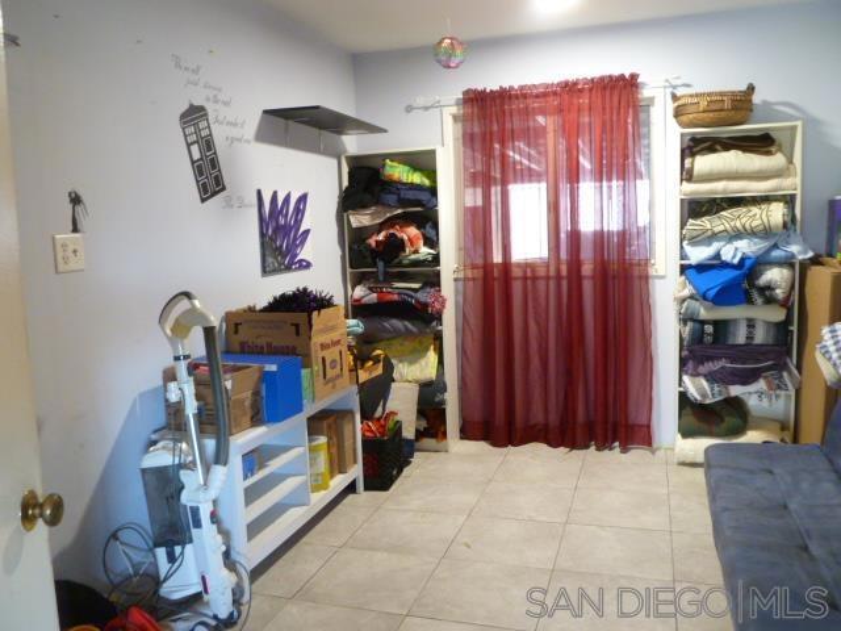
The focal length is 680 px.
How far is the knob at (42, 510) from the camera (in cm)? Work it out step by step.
Opposite edges: (20, 510), (64, 510)
Physical size ≈ 6.6 cm
Size in pixels = 64 - 20 = 44 px
Depth = focal length × physical size / size in pixels = 680 × 6.6 / 44 = 102.0 cm
